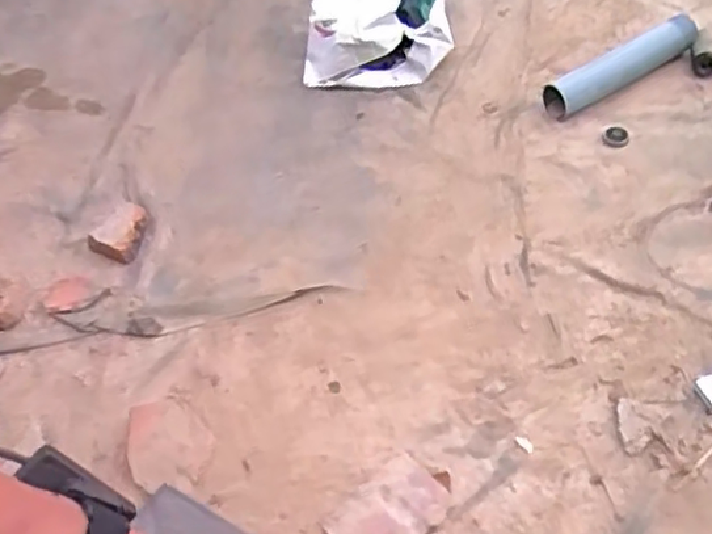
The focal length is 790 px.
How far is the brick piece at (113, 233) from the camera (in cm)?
163.1
